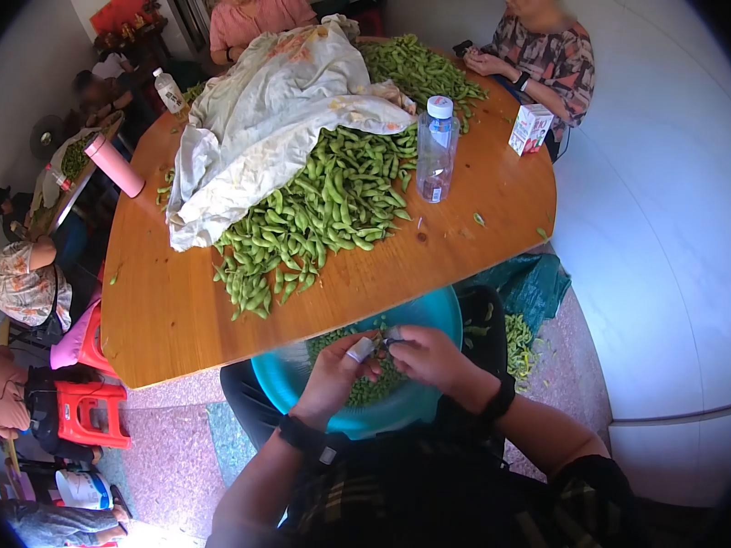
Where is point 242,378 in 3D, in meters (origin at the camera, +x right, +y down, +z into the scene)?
(-0.251, 0.215, 0.507)

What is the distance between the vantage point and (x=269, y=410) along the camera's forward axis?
464 millimetres

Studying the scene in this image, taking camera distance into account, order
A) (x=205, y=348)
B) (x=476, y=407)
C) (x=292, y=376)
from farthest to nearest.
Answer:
(x=292, y=376) → (x=205, y=348) → (x=476, y=407)

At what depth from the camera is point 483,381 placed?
0.30 metres

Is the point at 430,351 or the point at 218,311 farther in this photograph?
the point at 218,311

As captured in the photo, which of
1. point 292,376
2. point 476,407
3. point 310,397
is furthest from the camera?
point 292,376

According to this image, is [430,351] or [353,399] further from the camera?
[353,399]

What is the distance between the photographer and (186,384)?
1.10 metres

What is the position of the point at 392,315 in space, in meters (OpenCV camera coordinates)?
(0.066, 0.101, 0.681)

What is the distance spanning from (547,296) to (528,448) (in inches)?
40.72

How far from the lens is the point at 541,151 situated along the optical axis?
505mm

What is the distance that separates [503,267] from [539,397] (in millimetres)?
625

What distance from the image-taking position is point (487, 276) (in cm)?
115.3

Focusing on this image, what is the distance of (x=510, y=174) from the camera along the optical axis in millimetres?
477

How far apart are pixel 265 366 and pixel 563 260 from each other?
1.47m

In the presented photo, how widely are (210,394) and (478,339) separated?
118.0 centimetres

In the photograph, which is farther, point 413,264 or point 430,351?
point 413,264

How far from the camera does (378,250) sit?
0.42m

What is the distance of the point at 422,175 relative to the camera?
1.348 feet

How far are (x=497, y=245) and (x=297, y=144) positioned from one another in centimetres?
34.9

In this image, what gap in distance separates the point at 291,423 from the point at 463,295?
41.1cm

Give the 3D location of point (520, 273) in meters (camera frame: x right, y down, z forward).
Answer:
(0.674, -0.003, 1.092)

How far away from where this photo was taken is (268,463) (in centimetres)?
28.6
